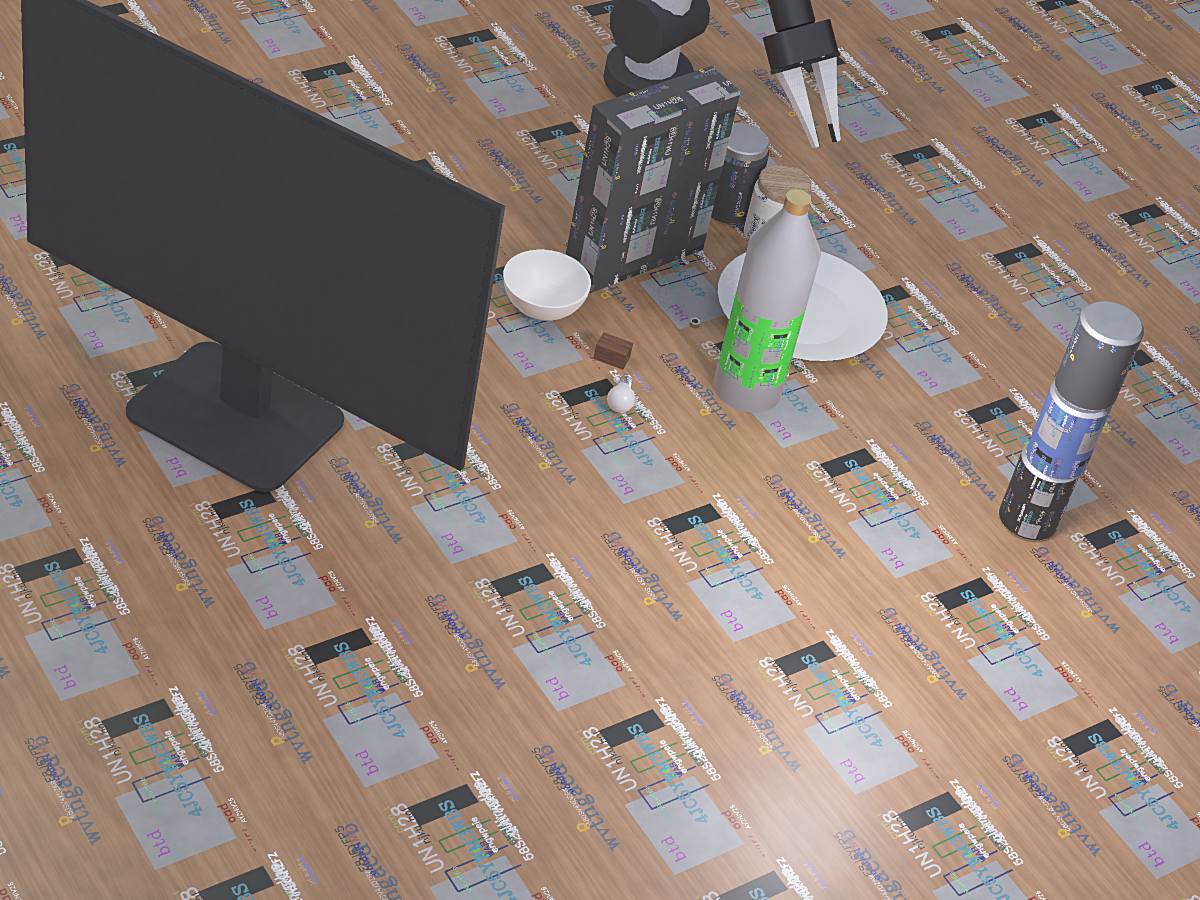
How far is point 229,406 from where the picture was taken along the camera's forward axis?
2.788 meters

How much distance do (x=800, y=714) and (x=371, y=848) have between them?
1.690 feet

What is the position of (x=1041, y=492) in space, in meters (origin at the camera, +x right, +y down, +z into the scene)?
(0.526, 0.051, 2.785)

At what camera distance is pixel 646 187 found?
9.755ft

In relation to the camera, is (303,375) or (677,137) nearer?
(303,375)

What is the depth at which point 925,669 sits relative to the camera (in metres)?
2.672

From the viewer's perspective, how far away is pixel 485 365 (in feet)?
9.586

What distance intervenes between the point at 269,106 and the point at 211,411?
0.467m

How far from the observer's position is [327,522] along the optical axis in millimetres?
2693

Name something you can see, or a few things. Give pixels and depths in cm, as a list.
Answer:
- monitor (255, 248): 259.2 cm
- can (1064, 437): 271.8 cm

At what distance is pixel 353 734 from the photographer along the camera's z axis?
248.3 centimetres

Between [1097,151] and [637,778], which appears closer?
[637,778]

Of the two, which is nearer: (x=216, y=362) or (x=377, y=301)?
(x=377, y=301)

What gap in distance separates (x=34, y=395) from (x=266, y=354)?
300 mm

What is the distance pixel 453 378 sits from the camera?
2.548 m

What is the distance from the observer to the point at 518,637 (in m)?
2.614

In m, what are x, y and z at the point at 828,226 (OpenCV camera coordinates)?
(0.315, -0.308, 3.226)

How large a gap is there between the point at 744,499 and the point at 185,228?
2.417 ft
